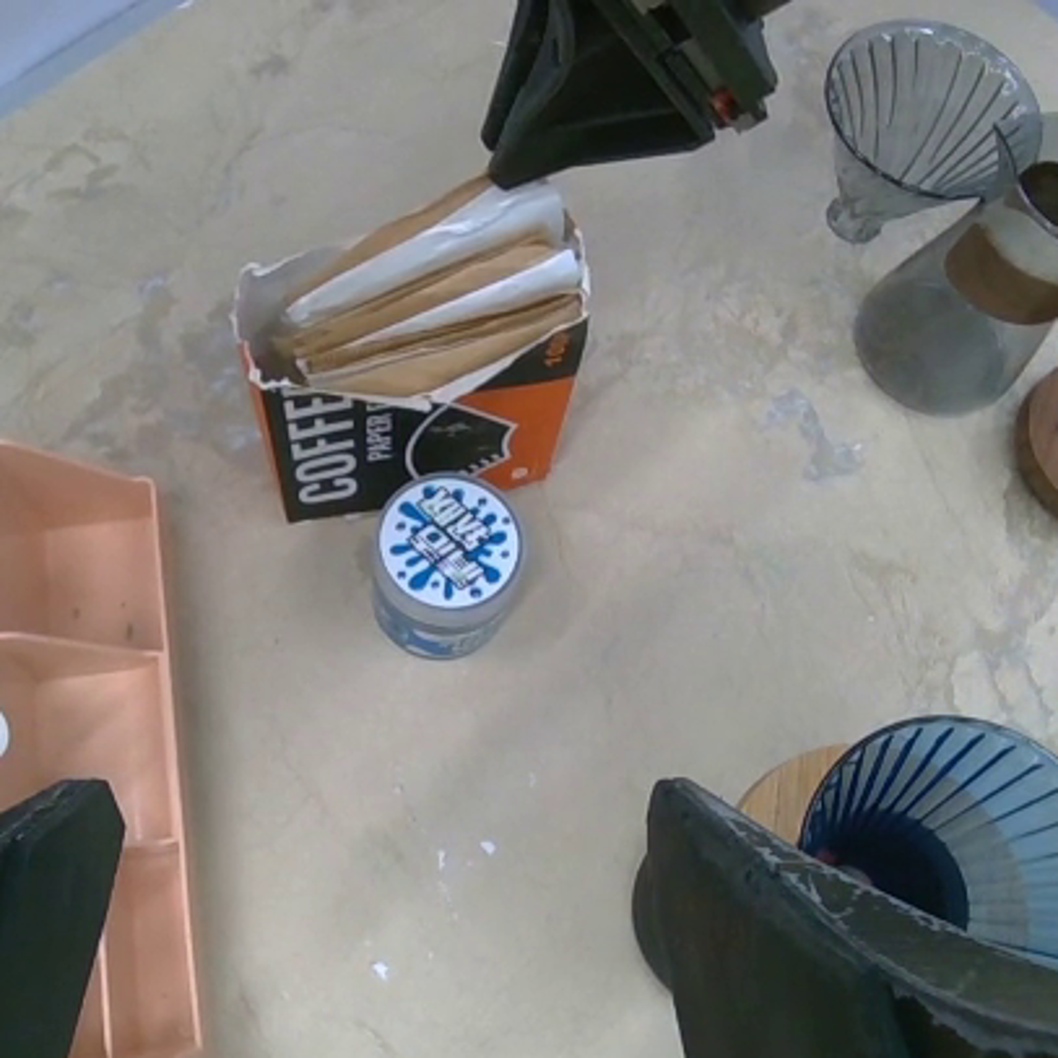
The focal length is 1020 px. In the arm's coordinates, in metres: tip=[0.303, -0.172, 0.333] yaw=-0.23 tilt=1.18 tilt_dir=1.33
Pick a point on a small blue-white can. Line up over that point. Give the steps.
Small blue-white can: at (448, 539)
Going straight down, the gripper lands at: (378, 930)
Gap right in the image ≈ 0.028 m
Gap up in the image ≈ 0.154 m
Image right, in the arm's axes = (cos(yaw), sin(yaw)) = (cos(-0.23), sin(-0.23)) = (0.974, -0.228)
Image up, in the arm's axes = (-sin(yaw), cos(yaw)) = (0.228, 0.974)
Move = gap right × image right + gap up × image up = 0.028 × (0.974, -0.228) + 0.154 × (0.228, 0.974) = (0.062, 0.144) m
New position = tip + move = (0.303, -0.172) + (0.062, 0.144) = (0.365, -0.028) m
Length of the move = √(0.062² + 0.144²) = 0.157 m
Lined up before moving (within 0.02 m)? 0.157 ≥ 0.02, so no
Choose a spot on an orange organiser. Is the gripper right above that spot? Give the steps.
Orange organiser: at (66, 648)
Going straight down, the gripper lands at: (378, 930)
Gap right in the image ≈ -0.127 m
Gap up in the image ≈ 0.105 m
Image right, in the arm's axes = (cos(yaw), sin(yaw)) = (cos(-0.23), sin(-0.23)) = (0.974, -0.228)
Image up, in the arm's axes = (-sin(yaw), cos(yaw)) = (0.228, 0.974)
Move = gap right × image right + gap up × image up = -0.127 × (0.974, -0.228) + 0.105 × (0.228, 0.974) = (-0.100, 0.131) m
New position = tip + move = (0.303, -0.172) + (-0.100, 0.131) = (0.203, -0.041) m
Length of the move = √((-0.100)² + 0.131²) = 0.165 m
Lined up (within 0.02 m)? 0.165 ≥ 0.02, so no
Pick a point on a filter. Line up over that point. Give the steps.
Filter: at (963, 817)
Going straight down, the gripper lands at: (378, 930)
Gap right in the image ≈ 0.179 m
Gap up in the image ≈ 0.024 m
Image right, in the arm's axes = (cos(yaw), sin(yaw)) = (cos(-0.23), sin(-0.23)) = (0.974, -0.228)
Image up, in the arm's axes = (-sin(yaw), cos(yaw)) = (0.228, 0.974)
Move = gap right × image right + gap up × image up = 0.179 × (0.974, -0.228) + 0.024 × (0.228, 0.974) = (0.180, -0.017) m
New position = tip + move = (0.303, -0.172) + (0.180, -0.017) = (0.483, -0.189) m
Length of the move = √(0.180² + (-0.017)²) = 0.181 m
Lined up before moving (within 0.02 m)? 0.181 ≥ 0.02, so no
